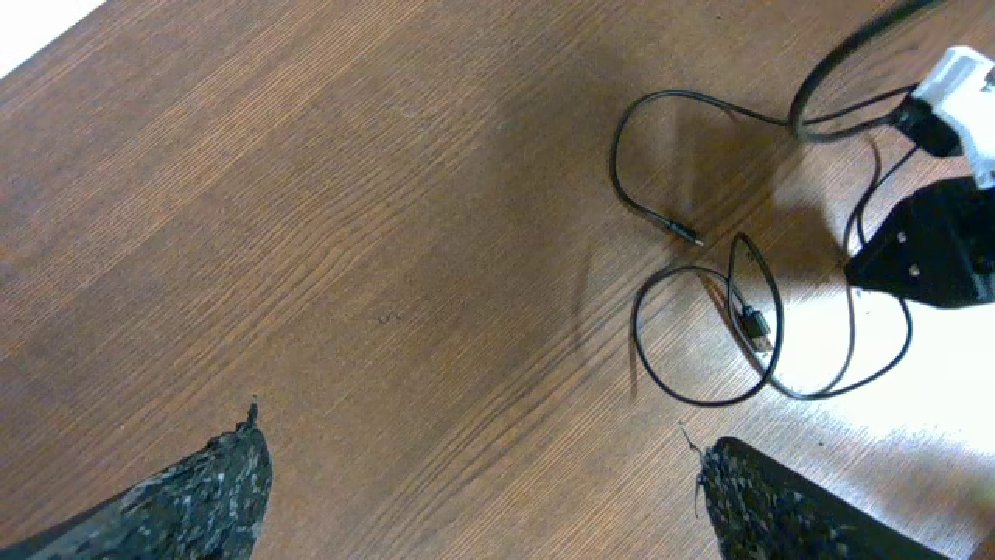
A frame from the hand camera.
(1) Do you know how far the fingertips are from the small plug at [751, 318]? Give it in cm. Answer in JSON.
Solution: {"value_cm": 31.2}
